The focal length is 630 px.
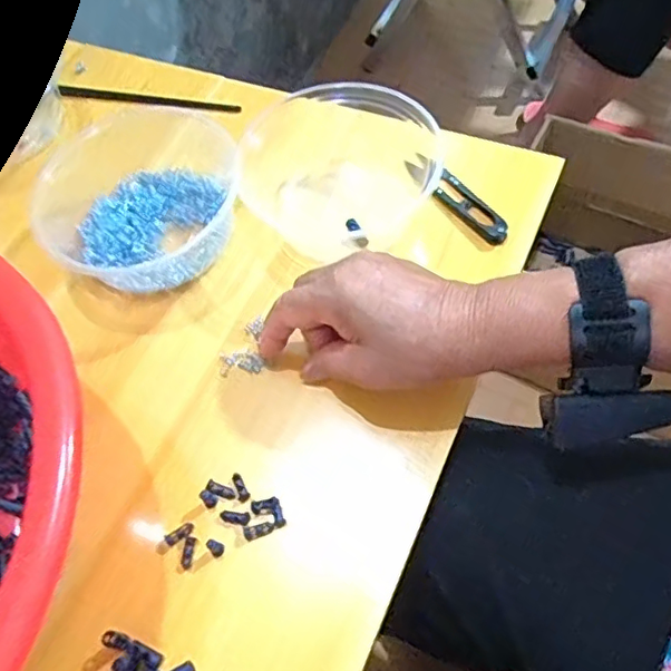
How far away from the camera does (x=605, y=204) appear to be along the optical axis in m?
0.90

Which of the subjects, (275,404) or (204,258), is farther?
(204,258)

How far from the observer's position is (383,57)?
47.90 inches

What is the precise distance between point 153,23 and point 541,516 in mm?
800

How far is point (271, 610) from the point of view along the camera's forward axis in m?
0.34

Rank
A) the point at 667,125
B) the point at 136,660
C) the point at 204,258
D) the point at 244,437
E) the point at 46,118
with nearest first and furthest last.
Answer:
1. the point at 136,660
2. the point at 244,437
3. the point at 204,258
4. the point at 46,118
5. the point at 667,125

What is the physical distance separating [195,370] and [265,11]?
0.84 m

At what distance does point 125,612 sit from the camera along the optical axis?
34.7 cm

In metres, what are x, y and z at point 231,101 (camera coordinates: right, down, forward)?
(-0.087, -0.195, 0.530)

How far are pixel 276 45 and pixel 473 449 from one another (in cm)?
93.7

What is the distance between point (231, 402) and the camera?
0.40 meters

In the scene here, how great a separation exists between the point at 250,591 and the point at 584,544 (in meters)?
0.18

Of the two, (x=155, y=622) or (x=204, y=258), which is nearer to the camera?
(x=155, y=622)

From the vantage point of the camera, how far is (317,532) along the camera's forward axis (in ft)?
1.18

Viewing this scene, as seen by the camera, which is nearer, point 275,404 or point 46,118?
point 275,404

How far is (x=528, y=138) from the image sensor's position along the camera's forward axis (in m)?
1.12

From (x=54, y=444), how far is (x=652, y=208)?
33.10 inches

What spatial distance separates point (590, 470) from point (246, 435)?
0.20 metres

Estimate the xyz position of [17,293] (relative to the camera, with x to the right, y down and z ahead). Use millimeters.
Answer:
(-160, -21, 319)

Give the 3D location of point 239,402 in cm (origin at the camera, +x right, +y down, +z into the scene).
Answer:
(-6.1, 4.3, 40.1)

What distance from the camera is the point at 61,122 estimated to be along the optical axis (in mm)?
550

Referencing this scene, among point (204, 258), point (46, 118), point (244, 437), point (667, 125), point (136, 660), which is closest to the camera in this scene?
point (136, 660)

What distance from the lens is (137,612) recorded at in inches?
13.61
